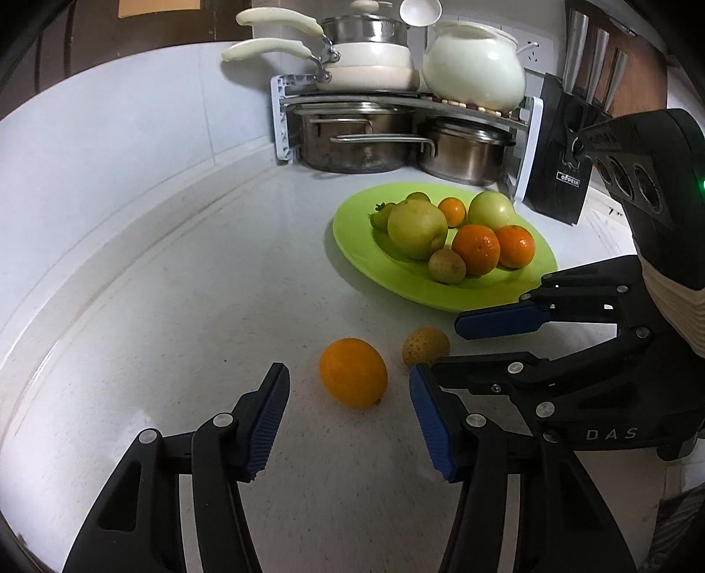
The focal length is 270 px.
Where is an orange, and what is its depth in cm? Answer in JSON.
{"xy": [351, 369], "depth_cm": 12.6}
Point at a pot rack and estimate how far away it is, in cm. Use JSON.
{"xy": [290, 88], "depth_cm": 34.3}
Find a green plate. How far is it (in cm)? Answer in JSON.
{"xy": [370, 251], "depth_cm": 21.4}
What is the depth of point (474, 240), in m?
0.186
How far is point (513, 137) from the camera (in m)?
0.324
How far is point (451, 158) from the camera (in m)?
0.353
